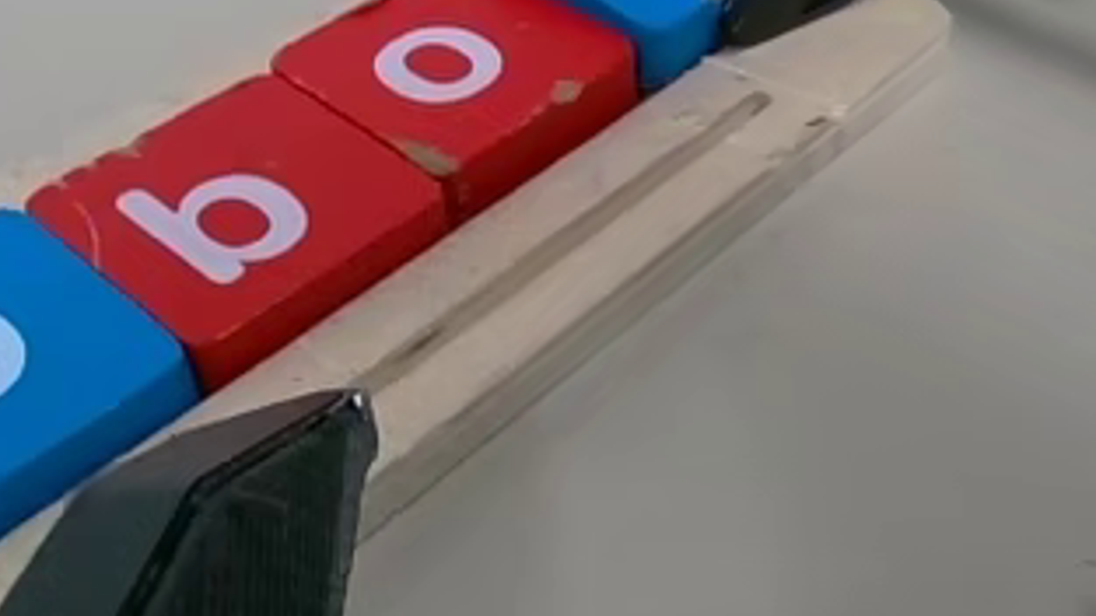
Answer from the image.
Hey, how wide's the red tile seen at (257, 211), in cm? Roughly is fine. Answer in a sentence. The real-world width of the red tile seen at (257, 211) is close to 3 cm.
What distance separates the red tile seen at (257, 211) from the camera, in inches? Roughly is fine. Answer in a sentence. The camera sees the red tile seen at (257, 211) at a depth of 5 in.
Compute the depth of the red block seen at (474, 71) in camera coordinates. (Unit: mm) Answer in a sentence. The camera is separated from the red block seen at (474, 71) by 155 mm.
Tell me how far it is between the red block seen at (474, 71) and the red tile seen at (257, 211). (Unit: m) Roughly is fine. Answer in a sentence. The distance from the red block seen at (474, 71) to the red tile seen at (257, 211) is 0.03 m.
